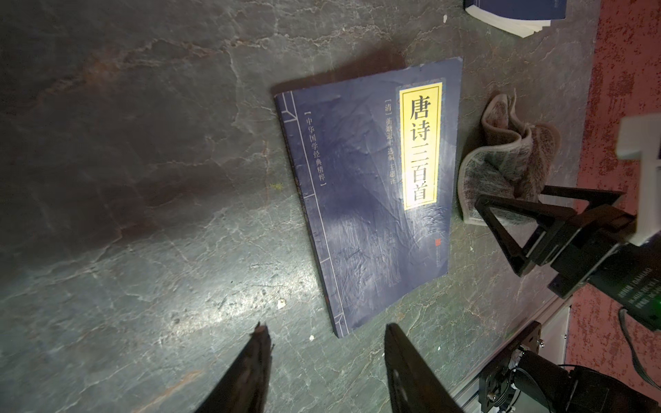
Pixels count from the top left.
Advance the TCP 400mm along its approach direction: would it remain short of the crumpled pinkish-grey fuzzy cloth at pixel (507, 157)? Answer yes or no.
no
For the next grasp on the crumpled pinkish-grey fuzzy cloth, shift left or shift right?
right
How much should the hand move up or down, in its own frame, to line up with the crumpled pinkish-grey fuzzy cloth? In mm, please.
17 up
